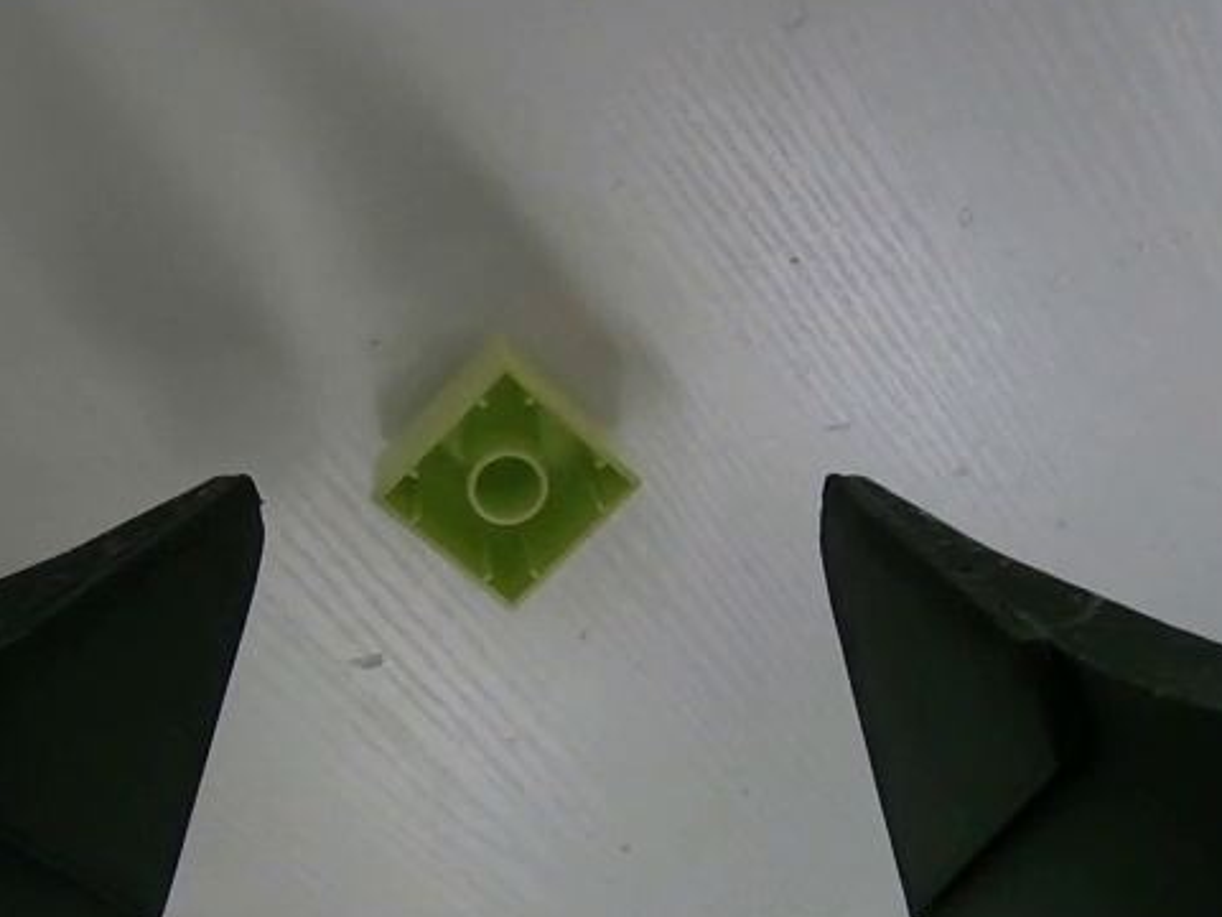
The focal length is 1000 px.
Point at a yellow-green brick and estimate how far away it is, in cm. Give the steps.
Position in the image: (507, 475)
Endpoints: (429, 409), (577, 549)
Size in the image = √((577 - 429)² + (549 - 409)²) = 204 px
Real size ≈ 3.4 cm
Depth = focal length × real size / size in the image = 1000 × 3.4 / 204 = 16.7 cm
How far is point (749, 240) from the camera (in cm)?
17.7
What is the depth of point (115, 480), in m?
0.174
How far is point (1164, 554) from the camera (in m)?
0.209
